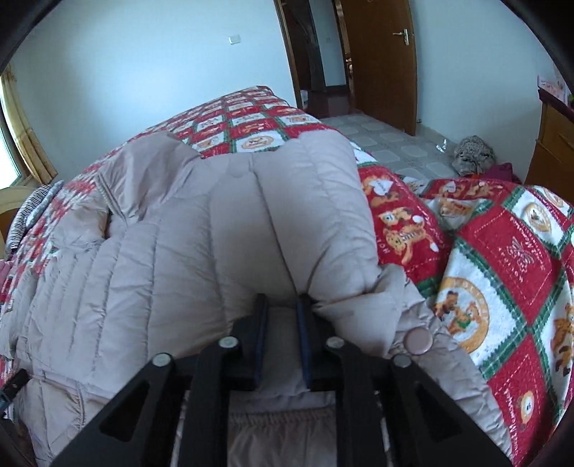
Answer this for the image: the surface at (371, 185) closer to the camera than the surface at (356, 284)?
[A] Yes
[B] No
[B] No
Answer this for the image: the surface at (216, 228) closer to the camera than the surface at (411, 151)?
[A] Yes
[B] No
[A] Yes
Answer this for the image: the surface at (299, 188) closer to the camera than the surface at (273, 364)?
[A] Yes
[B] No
[B] No
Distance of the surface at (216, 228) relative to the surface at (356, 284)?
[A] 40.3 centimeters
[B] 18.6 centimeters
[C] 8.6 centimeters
[C] 8.6 centimeters
